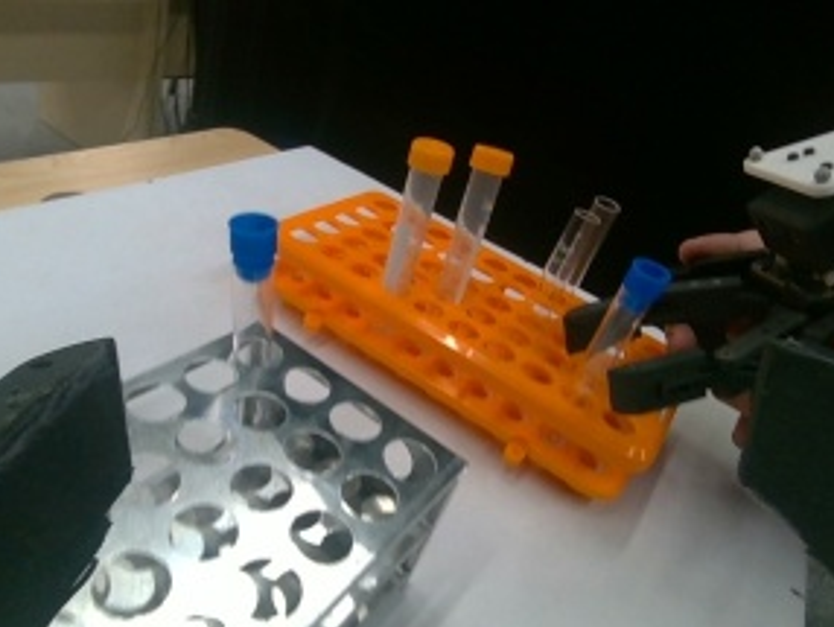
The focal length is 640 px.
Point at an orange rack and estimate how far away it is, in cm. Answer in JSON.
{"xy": [476, 351], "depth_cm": 32.4}
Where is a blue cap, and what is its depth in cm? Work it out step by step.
Position in the image: (252, 226)
Opposite edges: (253, 214), (253, 281)
Span in the image = 281 - 214 = 67 px
Actual span ≈ 2.2 cm
Depth = focal length × actual span / span in the image = 640 × 2.2 / 67 = 21.0 cm
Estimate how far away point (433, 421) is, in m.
0.349
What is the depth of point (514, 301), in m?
0.376
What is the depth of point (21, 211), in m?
0.409
